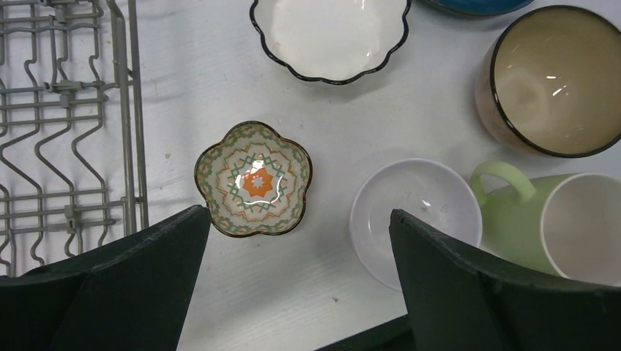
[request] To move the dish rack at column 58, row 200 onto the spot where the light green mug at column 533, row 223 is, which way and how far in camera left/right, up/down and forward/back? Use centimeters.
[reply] right by 39.1 cm, down by 1.1 cm and back by 7.4 cm
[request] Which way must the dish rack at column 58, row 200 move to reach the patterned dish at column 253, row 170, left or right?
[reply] right
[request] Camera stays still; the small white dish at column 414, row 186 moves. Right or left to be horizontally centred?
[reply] left
